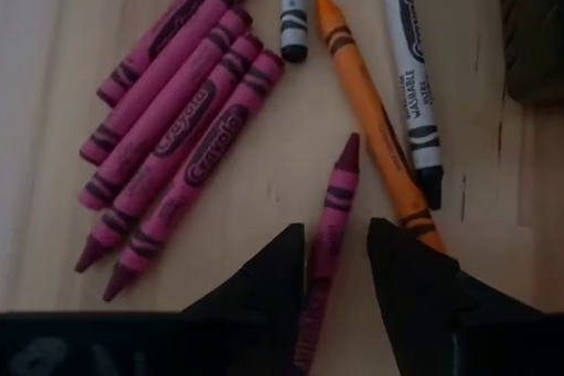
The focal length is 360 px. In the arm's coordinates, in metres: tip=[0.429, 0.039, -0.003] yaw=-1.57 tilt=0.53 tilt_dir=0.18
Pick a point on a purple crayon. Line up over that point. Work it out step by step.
Purple crayon: at (325, 254)
Spot straight below the gripper: (344, 241)
Error right in the picture ~ -0.005 m
Error up in the picture ~ -0.004 m
Picture right, in the arm's axes = (cos(yaw), sin(yaw)) = (cos(-1.57), sin(-1.57)) = (0.001, -1.000)
Picture up, in the arm's axes = (-sin(yaw), cos(yaw)) = (1.000, 0.001)
Move = error right * picture right + error up * picture up = -0.005 * (0.001, -1.000) + (-0.004) * (1.000, 0.001) = (-0.004, 0.005) m
New position = tip + move = (0.429, 0.039) + (-0.004, 0.005) = (0.425, 0.044) m
Length of the move = sqrt((-0.004)**2 + 0.005**2) = 0.006 m
Lined up to begin with (within 0.02 m)? 0.006 < 0.02, so yes
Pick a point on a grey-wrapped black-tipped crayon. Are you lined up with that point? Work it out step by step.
Grey-wrapped black-tipped crayon: at (424, 140)
Spot straight below the gripper: (344, 241)
Error right in the picture ~ 0.024 m
Error up in the picture ~ 0.028 m
Picture right, in the arm's axes = (cos(yaw), sin(yaw)) = (cos(-1.57), sin(-1.57)) = (0.001, -1.000)
Picture up, in the arm's axes = (-sin(yaw), cos(yaw)) = (1.000, 0.001)
Move = error right * picture right + error up * picture up = 0.024 * (0.001, -1.000) + 0.028 * (1.000, 0.001) = (0.028, -0.024) m
New position = tip + move = (0.429, 0.039) + (0.028, -0.024) = (0.457, 0.015) m
Length of the move = sqrt(0.028**2 + (-0.024)**2) = 0.037 m
Lined up (within 0.02 m)? 0.037 >= 0.02, so no
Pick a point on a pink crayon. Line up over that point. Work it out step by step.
Pink crayon: at (244, 105)
Spot straight below the gripper: (344, 241)
Error right in the picture ~ -0.030 m
Error up in the picture ~ 0.041 m
Picture right, in the arm's axes = (cos(yaw), sin(yaw)) = (cos(-1.57), sin(-1.57)) = (0.001, -1.000)
Picture up, in the arm's axes = (-sin(yaw), cos(yaw)) = (1.000, 0.001)
Move = error right * picture right + error up * picture up = -0.030 * (0.001, -1.000) + 0.041 * (1.000, 0.001) = (0.041, 0.030) m
New position = tip + move = (0.429, 0.039) + (0.041, 0.030) = (0.470, 0.069) m
Length of the move = sqrt(0.041**2 + 0.030**2) = 0.051 m
Lined up to begin with (within 0.02 m)? 0.051 >= 0.02, so no
